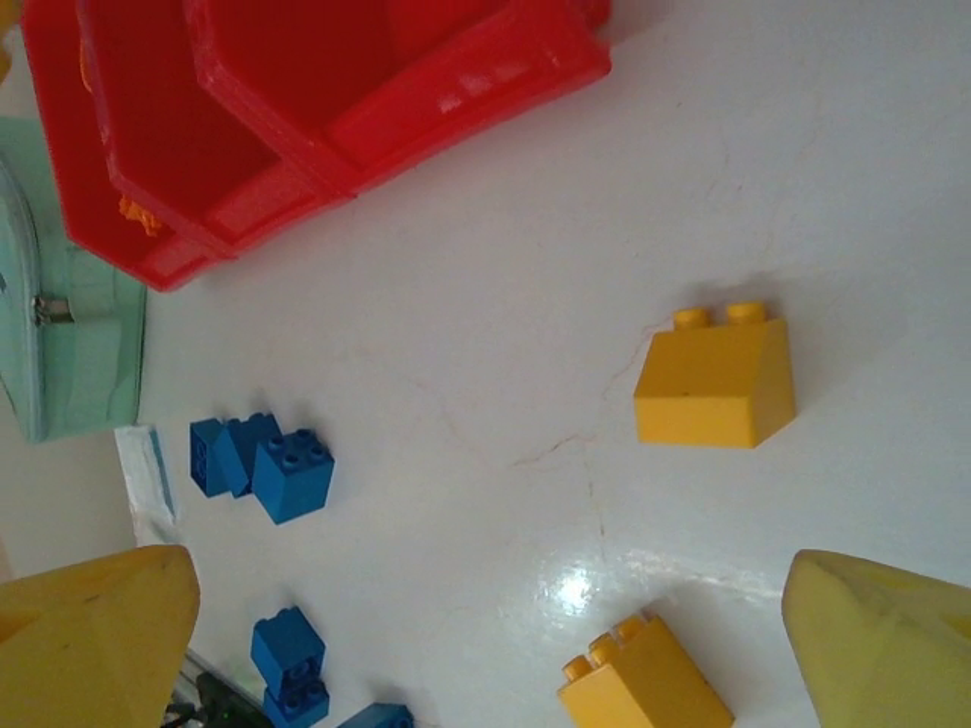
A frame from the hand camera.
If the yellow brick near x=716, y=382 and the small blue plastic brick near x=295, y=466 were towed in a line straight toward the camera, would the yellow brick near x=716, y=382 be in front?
yes
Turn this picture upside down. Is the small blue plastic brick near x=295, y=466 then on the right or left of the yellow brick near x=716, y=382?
right
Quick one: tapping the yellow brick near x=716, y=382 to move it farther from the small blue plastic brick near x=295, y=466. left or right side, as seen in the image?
left
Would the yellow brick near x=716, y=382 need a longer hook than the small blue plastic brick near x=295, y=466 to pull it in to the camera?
no
